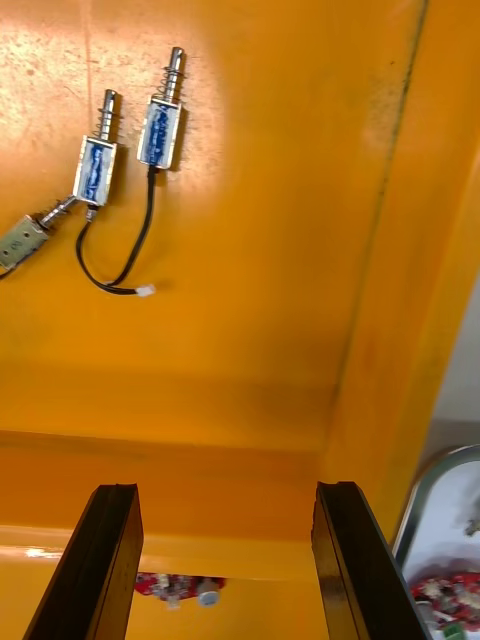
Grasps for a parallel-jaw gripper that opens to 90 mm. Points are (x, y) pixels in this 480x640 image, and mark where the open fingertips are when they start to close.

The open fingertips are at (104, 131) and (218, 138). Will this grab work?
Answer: No

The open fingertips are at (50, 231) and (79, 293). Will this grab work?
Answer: No

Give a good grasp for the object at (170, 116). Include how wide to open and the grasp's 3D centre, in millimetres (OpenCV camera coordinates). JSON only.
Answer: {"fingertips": [[115, 200], [190, 200]], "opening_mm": 38, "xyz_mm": [-40, -56, 200]}

